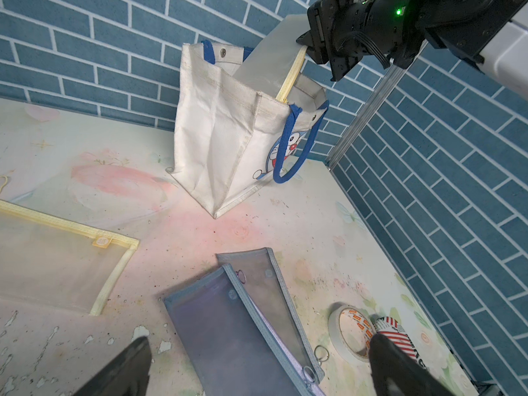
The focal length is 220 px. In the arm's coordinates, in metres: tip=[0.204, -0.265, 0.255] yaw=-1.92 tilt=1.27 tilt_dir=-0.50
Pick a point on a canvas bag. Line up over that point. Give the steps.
Canvas bag: pixel (232, 124)
Where the gripper would land: below the image
Gap right in the image ≈ -0.012 m
Gap up in the image ≈ 0.325 m
Image right, in the arm's axes = (cos(yaw), sin(yaw)) = (cos(-1.92), sin(-1.92)) = (-0.342, -0.940)
Image up, in the arm's axes = (-sin(yaw), cos(yaw)) = (0.940, -0.342)
Move = gap right · image right + gap up · image up = -0.012 · (-0.342, -0.940) + 0.325 · (0.940, -0.342) = (0.310, -0.100) m
Goal = tip + move = (0.204, -0.265) + (0.310, -0.100) = (0.514, -0.365) m
Distance to move = √(0.310² + (-0.100)²) = 0.326 m
Lined up before the move (within 0.02 m)? 0.326 ≥ 0.02, so no
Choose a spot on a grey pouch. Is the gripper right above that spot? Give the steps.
Grey pouch: pixel (241, 363)
Where the gripper would land: below the image
Gap right in the image ≈ 0.092 m
Gap up in the image ≈ 0.045 m
Image right, in the arm's axes = (cos(yaw), sin(yaw)) = (cos(-1.92), sin(-1.92)) = (-0.342, -0.940)
Image up, in the arm's axes = (-sin(yaw), cos(yaw)) = (0.940, -0.342)
Move = gap right · image right + gap up · image up = 0.092 · (-0.342, -0.940) + 0.045 · (0.940, -0.342) = (0.011, -0.102) m
Goal = tip + move = (0.204, -0.265) + (0.011, -0.102) = (0.215, -0.367) m
Distance to move = √(0.011² + (-0.102)²) = 0.103 m
Lined up (within 0.02 m)? 0.103 ≥ 0.02, so no
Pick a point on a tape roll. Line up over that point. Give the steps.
Tape roll: pixel (349, 325)
Where the gripper would land: below the image
Gap right in the image ≈ 0.307 m
Gap up in the image ≈ 0.121 m
Image right, in the arm's axes = (cos(yaw), sin(yaw)) = (cos(-1.92), sin(-1.92)) = (-0.342, -0.940)
Image up, in the arm's axes = (-sin(yaw), cos(yaw)) = (0.940, -0.342)
Move = gap right · image right + gap up · image up = 0.307 · (-0.342, -0.940) + 0.121 · (0.940, -0.342) = (0.009, -0.330) m
Goal = tip + move = (0.204, -0.265) + (0.009, -0.330) = (0.213, -0.595) m
Distance to move = √(0.009² + (-0.330)²) = 0.330 m
Lined up before the move (within 0.02 m)? 0.330 ≥ 0.02, so no
